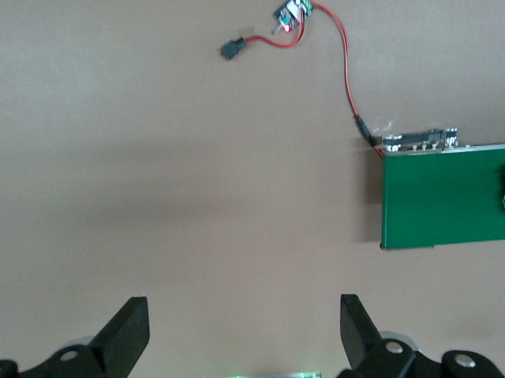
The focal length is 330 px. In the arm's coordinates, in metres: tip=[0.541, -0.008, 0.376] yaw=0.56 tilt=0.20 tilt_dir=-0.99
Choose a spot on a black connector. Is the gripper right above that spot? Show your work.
Black connector: at (231, 48)
Going straight down, the gripper lands at: (259, 152)
Gap right in the picture ≈ -0.037 m
Gap up in the picture ≈ 0.159 m
Picture right, in the arm's axes = (cos(yaw), sin(yaw)) = (cos(0.56), sin(0.56)) = (0.847, 0.531)
Picture up, in the arm's axes = (-sin(yaw), cos(yaw)) = (-0.531, 0.847)
Move = gap right × picture right + gap up × picture up = -0.037 × (0.847, 0.531) + 0.159 × (-0.531, 0.847) = (-0.116, 0.115) m
New position = tip + move = (0.541, -0.008) + (-0.116, 0.115) = (0.425, 0.107) m
Distance to move = √((-0.116)² + 0.115²) = 0.163 m
Lined up (within 0.02 m)? 0.163 ≥ 0.02, so no
